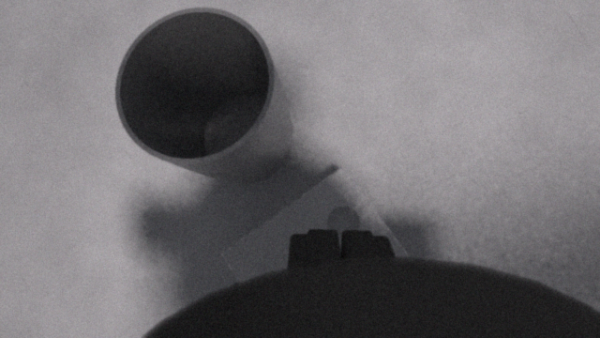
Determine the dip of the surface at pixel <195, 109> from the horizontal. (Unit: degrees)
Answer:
~86°.
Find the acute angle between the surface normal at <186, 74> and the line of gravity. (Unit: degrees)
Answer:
~88°.
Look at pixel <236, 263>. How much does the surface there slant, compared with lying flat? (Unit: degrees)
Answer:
~0°.
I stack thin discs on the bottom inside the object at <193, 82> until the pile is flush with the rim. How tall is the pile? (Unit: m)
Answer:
~0.06 m.
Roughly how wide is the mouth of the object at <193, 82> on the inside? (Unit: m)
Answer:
~0.05 m.
